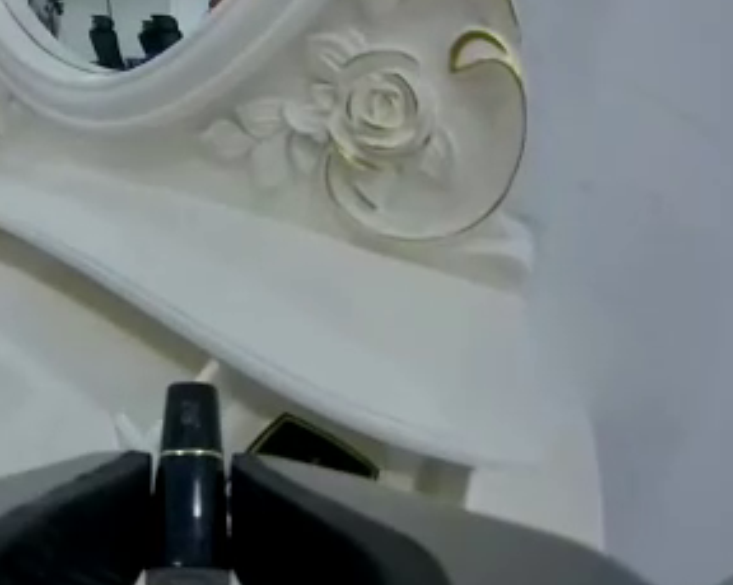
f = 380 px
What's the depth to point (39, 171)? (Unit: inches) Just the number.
11
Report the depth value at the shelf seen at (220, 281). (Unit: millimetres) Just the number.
217
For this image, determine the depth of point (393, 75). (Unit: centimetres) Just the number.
21
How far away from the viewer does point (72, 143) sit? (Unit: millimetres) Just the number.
282
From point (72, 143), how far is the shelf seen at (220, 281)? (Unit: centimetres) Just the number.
25
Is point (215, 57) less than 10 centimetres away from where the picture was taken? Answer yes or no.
No.
